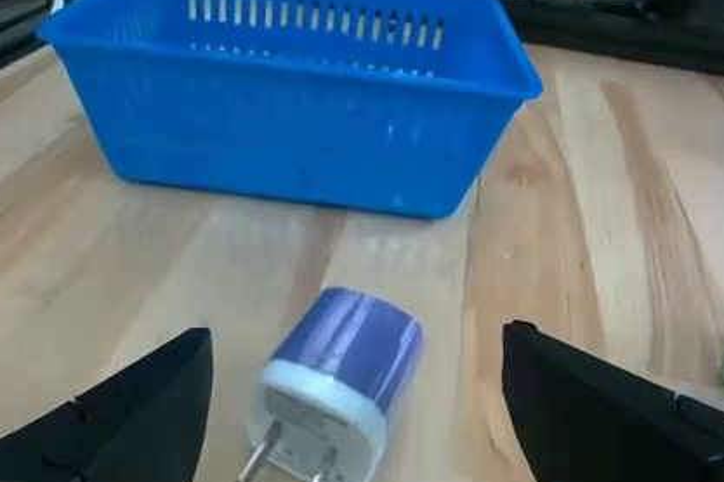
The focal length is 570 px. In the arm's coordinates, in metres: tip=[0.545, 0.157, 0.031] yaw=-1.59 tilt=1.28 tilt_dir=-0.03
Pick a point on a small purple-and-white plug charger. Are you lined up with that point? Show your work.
Small purple-and-white plug charger: at (329, 394)
Spot straight below the gripper: (368, 382)
Gap right in the image: about -0.008 m
Gap up in the image: about -0.003 m
Image right, in the arm's axes = (cos(yaw), sin(yaw)) = (cos(-1.59), sin(-1.59)) = (-0.019, -1.000)
Image up, in the arm's axes = (-sin(yaw), cos(yaw)) = (1.000, -0.019)
Move = gap right * image right + gap up * image up = -0.008 * (-0.019, -1.000) + (-0.003) * (1.000, -0.019) = (-0.003, 0.008) m
Target = tip + move = (0.545, 0.157) + (-0.003, 0.008) = (0.542, 0.165) m
Distance to move = sqrt((-0.003)^2 + 0.008^2) = 0.009 m
Lined up (within 0.02 m)? 0.009 < 0.02, so yes
